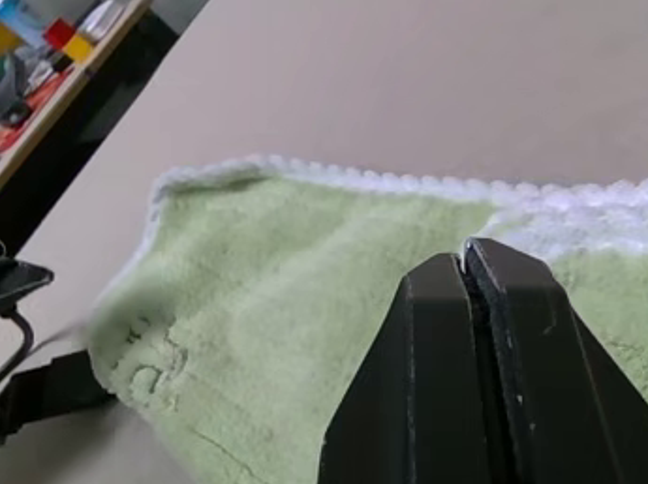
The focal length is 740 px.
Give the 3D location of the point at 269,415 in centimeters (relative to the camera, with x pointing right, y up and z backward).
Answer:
(-1.7, -5.5, -24.0)

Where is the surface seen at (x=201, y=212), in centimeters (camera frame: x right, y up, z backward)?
(-5.5, 1.4, -34.9)

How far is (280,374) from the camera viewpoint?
24.8 cm

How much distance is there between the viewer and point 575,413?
0.062 meters

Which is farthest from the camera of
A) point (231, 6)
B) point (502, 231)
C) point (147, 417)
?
point (231, 6)

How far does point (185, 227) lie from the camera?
35.0cm

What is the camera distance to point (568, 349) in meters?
0.068

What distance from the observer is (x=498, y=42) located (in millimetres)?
293

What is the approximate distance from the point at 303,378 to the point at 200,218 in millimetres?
130

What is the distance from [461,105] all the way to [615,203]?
10.8cm

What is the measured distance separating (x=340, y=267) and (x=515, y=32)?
11.9 cm

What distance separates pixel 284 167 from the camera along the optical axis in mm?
335

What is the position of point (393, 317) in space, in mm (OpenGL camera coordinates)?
(7, -8, -78)

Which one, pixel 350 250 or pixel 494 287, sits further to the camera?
pixel 350 250

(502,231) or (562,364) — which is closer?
(562,364)

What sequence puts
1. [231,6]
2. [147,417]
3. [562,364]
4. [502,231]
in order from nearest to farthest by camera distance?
[562,364], [502,231], [147,417], [231,6]

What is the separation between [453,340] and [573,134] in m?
0.176

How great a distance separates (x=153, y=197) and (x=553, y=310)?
1.064ft

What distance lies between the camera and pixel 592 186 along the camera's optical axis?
20.6 centimetres

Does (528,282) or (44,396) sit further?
(44,396)

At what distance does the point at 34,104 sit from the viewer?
149.8 cm

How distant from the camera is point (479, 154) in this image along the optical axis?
0.838 ft

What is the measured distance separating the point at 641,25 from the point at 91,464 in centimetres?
27.6
